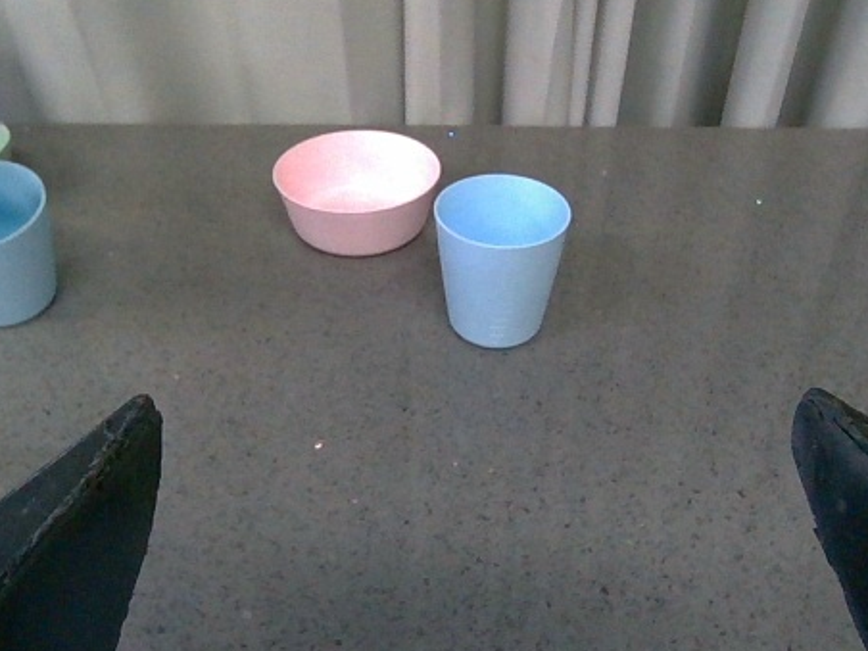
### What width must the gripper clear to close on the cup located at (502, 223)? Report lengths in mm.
65 mm

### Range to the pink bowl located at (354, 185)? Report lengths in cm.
Roughly 61 cm from the viewpoint.

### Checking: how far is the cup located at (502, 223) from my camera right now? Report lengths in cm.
Looks like 48 cm.

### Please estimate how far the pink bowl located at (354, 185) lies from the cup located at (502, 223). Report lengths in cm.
Around 17 cm.

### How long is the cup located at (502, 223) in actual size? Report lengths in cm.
10 cm or so.

